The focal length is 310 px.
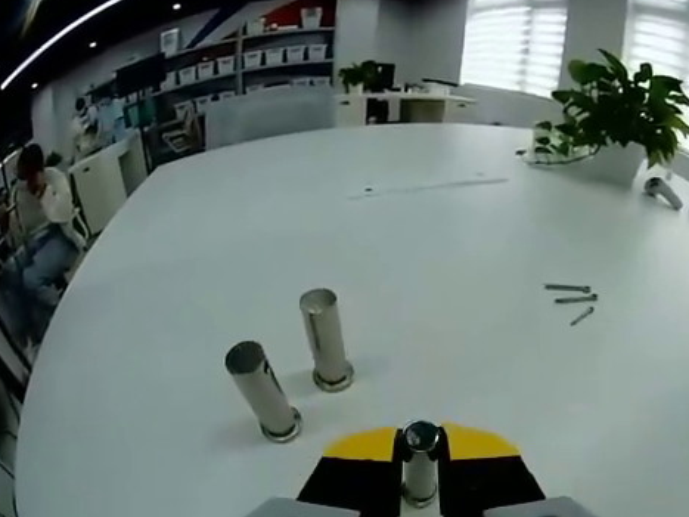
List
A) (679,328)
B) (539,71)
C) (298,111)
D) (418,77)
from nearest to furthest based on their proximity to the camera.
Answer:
1. (679,328)
2. (298,111)
3. (539,71)
4. (418,77)

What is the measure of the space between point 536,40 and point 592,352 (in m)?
3.528

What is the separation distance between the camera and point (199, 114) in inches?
166.59

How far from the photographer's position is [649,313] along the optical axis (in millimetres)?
195

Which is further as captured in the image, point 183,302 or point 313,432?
point 183,302

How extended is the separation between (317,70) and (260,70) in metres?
0.920

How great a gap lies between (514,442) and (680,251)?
500 mm

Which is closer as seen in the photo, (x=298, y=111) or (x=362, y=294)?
(x=362, y=294)

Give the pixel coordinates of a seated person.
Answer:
(39, 203)

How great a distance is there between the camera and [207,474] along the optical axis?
0.450 ft

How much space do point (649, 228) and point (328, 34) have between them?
5.238 m

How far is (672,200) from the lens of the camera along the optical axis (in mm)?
463

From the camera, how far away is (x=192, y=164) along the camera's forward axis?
0.754m

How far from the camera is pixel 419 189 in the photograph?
0.456 metres

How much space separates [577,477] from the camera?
10.4 centimetres

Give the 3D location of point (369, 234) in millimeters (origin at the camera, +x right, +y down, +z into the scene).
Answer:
(28, -27, 347)

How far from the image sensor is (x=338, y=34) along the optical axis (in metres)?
4.168

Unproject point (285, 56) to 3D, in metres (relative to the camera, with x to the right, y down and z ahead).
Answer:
(-1.103, -3.150, 4.143)
